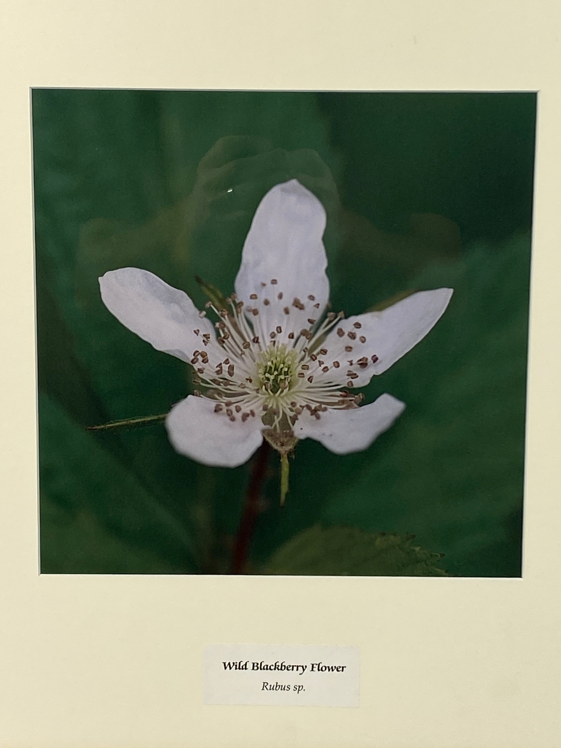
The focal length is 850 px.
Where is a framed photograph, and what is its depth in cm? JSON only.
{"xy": [278, 331], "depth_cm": 43.4}
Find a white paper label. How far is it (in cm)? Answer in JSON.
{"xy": [281, 675], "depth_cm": 44.6}
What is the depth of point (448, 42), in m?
0.421
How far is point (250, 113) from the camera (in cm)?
42.4
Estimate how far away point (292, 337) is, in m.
0.434
